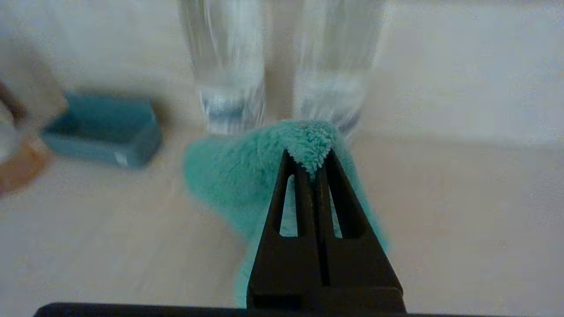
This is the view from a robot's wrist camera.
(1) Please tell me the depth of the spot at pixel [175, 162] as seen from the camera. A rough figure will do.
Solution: ~36 cm
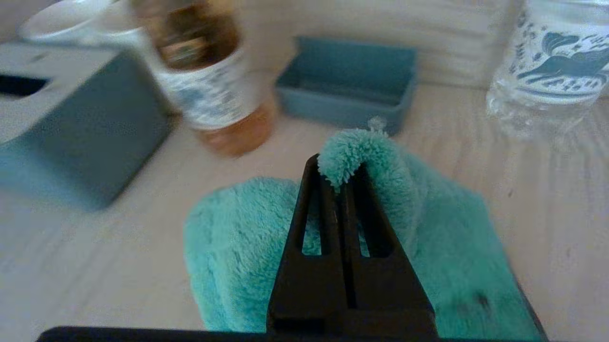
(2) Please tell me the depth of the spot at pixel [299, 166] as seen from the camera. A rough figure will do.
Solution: ~30 cm
